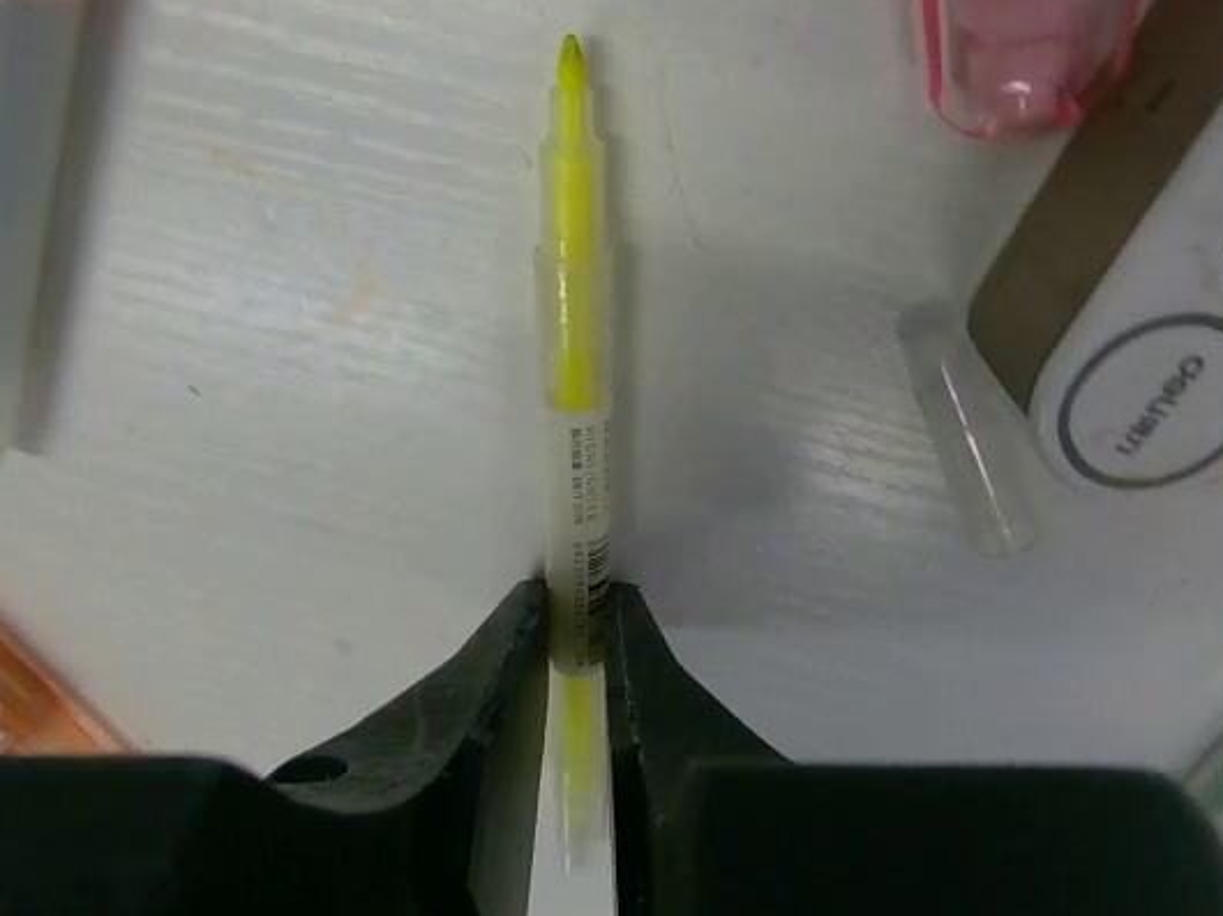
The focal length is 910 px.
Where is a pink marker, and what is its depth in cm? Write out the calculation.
Location: (1030, 21)
Edge pixels: (924, 40), (1131, 40)
Apparent size = 1131 - 924 = 207 px
Actual size ~ 2.1 cm
Distance from the camera = focal length * actual size / apparent size = 910 * 2.1 / 207 = 9.2 cm
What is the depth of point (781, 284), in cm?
11.8
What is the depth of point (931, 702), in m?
0.155
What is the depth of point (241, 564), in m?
0.150
